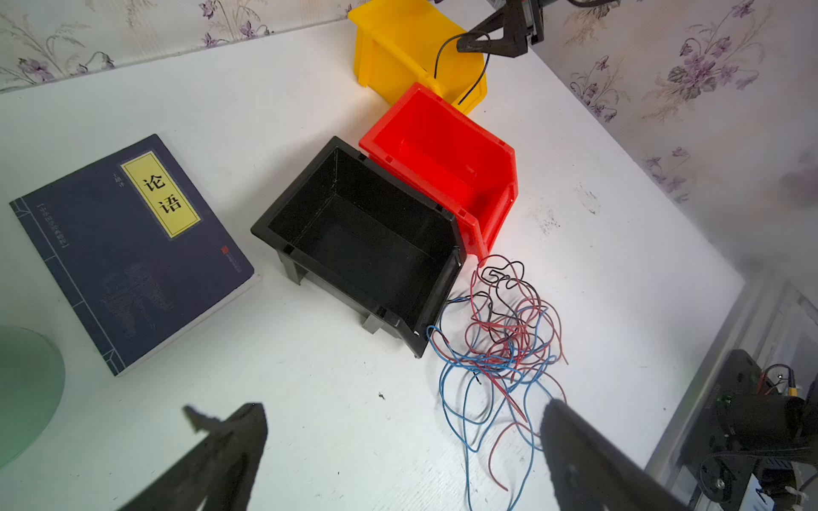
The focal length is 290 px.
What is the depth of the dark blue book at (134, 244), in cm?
27.9
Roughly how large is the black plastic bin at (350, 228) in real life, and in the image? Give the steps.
Actual span ~ 17.8 cm
Opposite edges: (286, 189), (447, 296)
Apparent span = sqrt((447 - 286)**2 + (296 - 189)**2) = 193 px
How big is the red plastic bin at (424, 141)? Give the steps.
Actual span ~ 18.1 cm
Opposite edges: (393, 105), (505, 216)
Apparent span = sqrt((505 - 393)**2 + (216 - 105)**2) = 158 px
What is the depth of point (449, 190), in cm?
38.9
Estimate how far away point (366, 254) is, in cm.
32.5
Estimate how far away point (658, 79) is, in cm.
51.9
